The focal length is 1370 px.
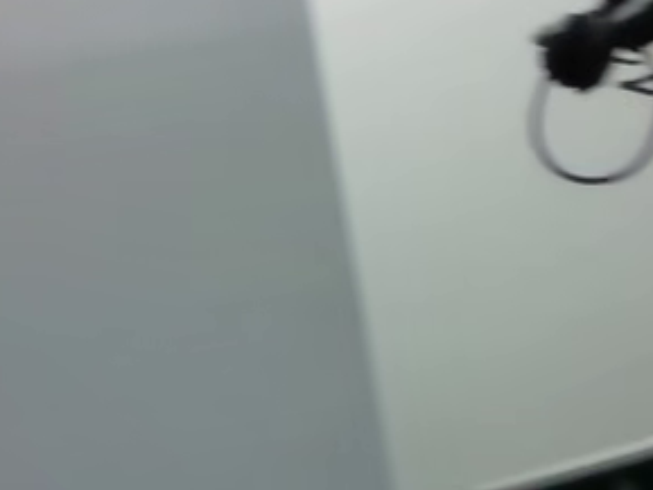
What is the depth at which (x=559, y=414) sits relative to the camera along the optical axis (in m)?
2.171

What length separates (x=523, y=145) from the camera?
7.535 feet

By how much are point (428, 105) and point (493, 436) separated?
0.563 m

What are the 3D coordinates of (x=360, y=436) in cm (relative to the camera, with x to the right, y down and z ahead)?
(2.3, 12.9, 92.2)

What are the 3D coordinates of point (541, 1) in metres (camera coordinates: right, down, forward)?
(0.353, -0.405, 2.366)

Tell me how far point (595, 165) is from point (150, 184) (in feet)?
4.759

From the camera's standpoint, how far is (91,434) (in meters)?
0.923

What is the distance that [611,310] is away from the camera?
221.2 centimetres

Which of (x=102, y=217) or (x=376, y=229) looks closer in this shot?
(x=102, y=217)

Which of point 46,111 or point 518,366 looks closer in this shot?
point 46,111

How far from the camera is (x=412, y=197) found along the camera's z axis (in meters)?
2.283

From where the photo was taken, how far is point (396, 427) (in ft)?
7.153

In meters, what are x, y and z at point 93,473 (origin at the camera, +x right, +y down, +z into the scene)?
(-0.157, 0.155, 0.915)

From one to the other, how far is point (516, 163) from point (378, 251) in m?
0.265

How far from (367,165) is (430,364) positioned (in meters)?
0.351

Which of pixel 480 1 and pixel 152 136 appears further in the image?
pixel 480 1

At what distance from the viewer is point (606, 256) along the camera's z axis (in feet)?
7.339

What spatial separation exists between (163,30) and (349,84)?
1.357m

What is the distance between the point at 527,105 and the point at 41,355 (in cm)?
150.6

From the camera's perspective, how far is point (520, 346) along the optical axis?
2204mm

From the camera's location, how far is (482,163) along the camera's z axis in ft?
7.518
